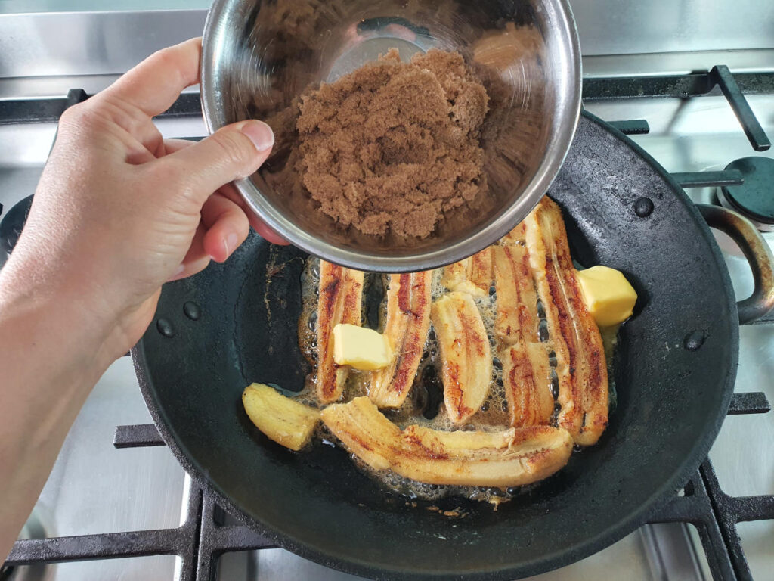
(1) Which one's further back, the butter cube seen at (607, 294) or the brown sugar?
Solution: the butter cube
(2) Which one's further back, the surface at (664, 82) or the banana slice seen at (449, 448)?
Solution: the surface at (664, 82)
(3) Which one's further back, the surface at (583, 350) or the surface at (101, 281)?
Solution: the surface at (583, 350)
